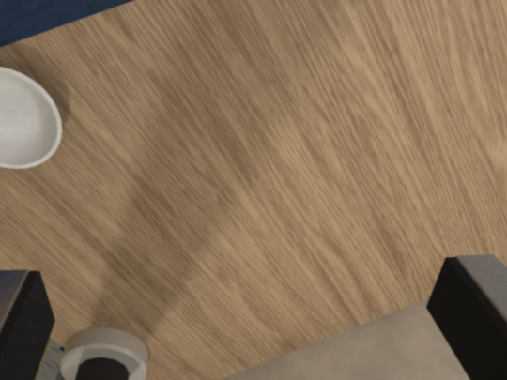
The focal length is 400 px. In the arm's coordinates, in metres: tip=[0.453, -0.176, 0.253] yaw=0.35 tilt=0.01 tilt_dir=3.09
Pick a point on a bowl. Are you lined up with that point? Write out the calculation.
Bowl: at (3, 116)
Spot straight below the gripper: (214, 55)
Offset right in the image ~ -0.154 m
Offset up in the image ~ -0.042 m
Image right, in the arm's axes = (cos(yaw), sin(yaw)) = (cos(0.35), sin(0.35)) = (0.939, 0.343)
Image up, in the arm's axes = (-sin(yaw), cos(yaw)) = (-0.343, 0.939)
Move = offset right * image right + offset up * image up = -0.154 * (0.939, 0.343) + (-0.042) * (-0.343, 0.939) = (-0.130, -0.092) m
Goal = tip + move = (0.453, -0.176) + (-0.130, -0.092) = (0.323, -0.268) m
Distance to move = sqrt((-0.130)**2 + (-0.092)**2) = 0.159 m
Lined up (within 0.02 m)? 0.159 >= 0.02, so no
